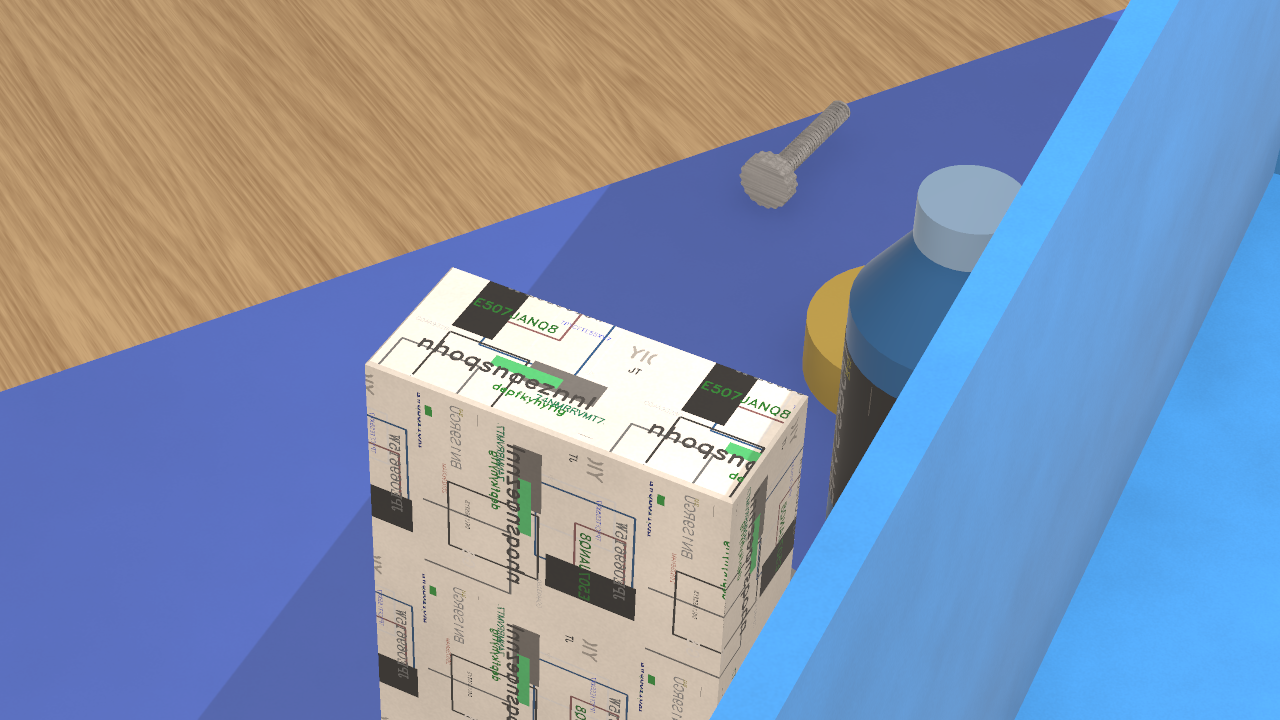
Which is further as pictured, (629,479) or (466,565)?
(466,565)

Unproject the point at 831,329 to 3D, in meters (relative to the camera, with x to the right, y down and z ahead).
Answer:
(0.060, -0.009, 0.858)

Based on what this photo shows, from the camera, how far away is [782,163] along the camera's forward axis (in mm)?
921

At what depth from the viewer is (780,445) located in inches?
23.07

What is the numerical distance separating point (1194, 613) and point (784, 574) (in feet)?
0.70

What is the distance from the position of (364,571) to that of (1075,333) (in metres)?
0.24

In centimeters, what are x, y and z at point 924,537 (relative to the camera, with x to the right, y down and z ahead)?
(5.7, 3.6, 55.2)

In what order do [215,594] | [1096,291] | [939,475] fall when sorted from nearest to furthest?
[939,475] → [1096,291] → [215,594]

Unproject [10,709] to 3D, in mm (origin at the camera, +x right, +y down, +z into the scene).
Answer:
(-173, 96, 757)

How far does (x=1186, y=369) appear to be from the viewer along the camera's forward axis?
0.87 m

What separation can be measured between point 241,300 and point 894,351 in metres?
1.46

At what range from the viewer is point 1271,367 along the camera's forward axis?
0.88 m

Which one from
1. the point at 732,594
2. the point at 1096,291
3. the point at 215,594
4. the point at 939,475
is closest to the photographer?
the point at 939,475

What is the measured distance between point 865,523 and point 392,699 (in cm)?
19.3

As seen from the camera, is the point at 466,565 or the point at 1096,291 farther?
the point at 1096,291

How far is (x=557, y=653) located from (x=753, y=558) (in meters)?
0.06

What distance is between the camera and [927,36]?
8.036 ft

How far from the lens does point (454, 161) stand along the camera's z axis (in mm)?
2293

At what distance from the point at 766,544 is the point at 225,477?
0.27 meters

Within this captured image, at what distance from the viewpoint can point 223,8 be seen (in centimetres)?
244.7

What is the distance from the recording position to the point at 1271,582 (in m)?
0.81

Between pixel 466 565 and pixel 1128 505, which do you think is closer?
pixel 466 565

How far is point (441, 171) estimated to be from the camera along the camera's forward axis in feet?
7.49
